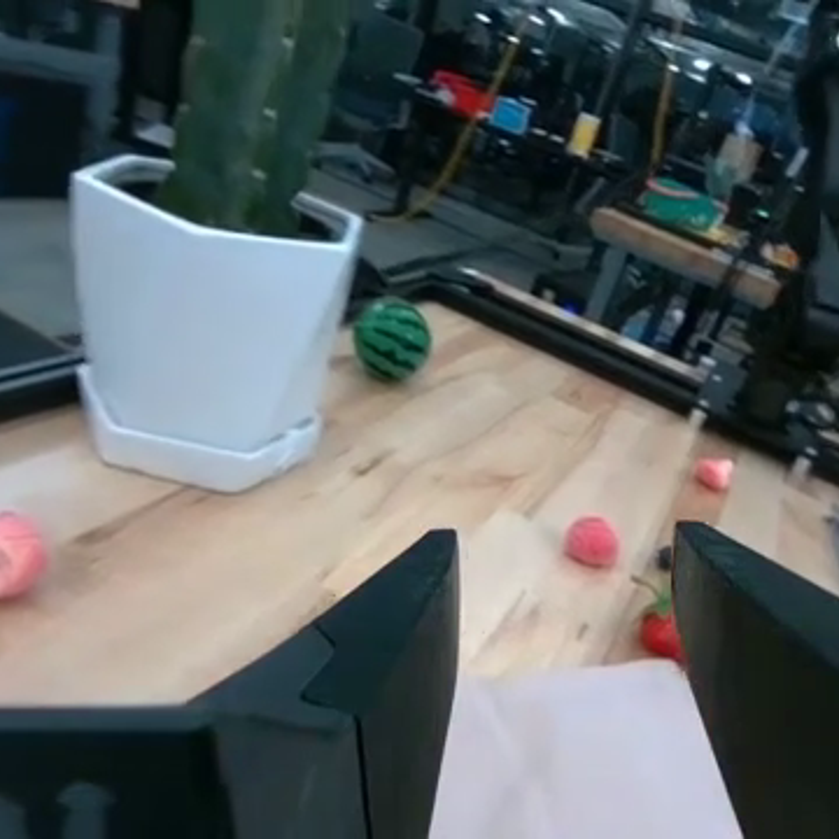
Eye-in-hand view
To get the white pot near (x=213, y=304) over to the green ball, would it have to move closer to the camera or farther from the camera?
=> Farther.
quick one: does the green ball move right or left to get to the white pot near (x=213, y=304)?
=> Left.
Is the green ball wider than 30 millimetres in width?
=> Yes.
